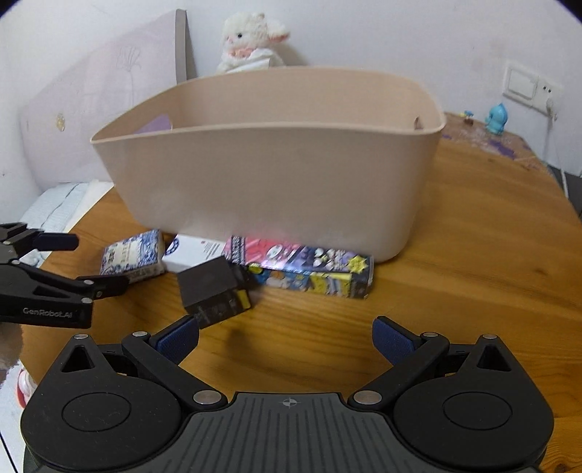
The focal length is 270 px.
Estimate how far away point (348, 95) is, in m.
0.271
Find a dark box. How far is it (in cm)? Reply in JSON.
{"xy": [213, 289], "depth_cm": 17.5}
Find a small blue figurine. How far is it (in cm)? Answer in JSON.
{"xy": [495, 120], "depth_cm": 39.4}
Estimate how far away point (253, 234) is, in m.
0.205
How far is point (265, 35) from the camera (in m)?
0.422
